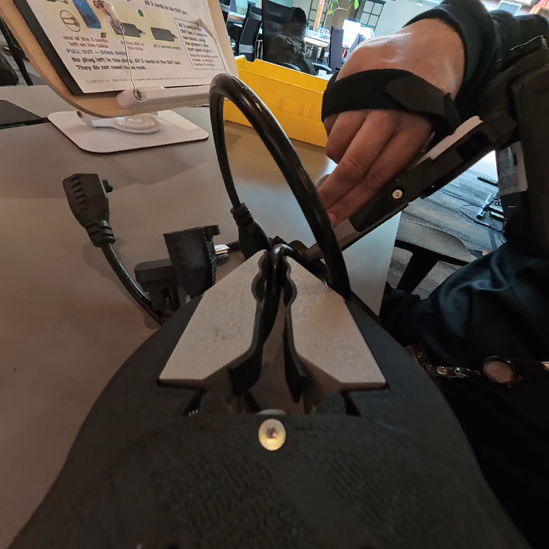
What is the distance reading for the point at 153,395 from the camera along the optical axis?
0.200 ft

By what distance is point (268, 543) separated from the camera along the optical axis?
0.037 m

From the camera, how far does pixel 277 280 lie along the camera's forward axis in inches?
5.16

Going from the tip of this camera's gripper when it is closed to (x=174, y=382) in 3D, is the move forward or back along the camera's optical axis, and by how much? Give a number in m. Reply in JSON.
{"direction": "back", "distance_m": 0.089}

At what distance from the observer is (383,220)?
171 mm

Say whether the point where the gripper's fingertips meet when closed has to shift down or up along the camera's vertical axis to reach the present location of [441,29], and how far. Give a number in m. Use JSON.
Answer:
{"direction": "up", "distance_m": 0.159}

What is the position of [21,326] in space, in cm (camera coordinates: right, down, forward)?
(-18.7, 3.8, 17.0)

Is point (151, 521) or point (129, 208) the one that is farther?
point (129, 208)

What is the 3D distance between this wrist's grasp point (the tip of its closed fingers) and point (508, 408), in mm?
298

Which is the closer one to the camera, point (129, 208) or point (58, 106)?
point (129, 208)

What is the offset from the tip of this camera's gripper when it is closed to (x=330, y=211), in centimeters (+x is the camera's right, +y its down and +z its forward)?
(4.6, -3.8, 3.9)

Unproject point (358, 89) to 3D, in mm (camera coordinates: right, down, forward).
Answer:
(55, -122, 152)

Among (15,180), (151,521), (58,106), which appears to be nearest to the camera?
(151,521)

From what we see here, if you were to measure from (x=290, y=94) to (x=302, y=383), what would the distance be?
594 mm

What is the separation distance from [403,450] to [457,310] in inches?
13.71

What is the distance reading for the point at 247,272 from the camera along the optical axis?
11.0 cm

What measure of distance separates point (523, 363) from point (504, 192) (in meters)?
0.190

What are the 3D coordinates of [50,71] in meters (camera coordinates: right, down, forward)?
(-0.222, -0.200, 0.228)

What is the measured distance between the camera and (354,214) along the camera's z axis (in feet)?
0.583

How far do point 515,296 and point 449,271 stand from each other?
1.702 meters

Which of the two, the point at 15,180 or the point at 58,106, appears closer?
the point at 15,180

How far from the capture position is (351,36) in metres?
4.615

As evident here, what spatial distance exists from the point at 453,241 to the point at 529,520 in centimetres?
45.0

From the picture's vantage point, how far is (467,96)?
20.1 cm

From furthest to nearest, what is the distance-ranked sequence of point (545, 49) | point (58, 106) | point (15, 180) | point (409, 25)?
point (58, 106)
point (15, 180)
point (409, 25)
point (545, 49)

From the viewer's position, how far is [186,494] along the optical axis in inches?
1.64

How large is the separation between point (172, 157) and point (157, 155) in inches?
0.91
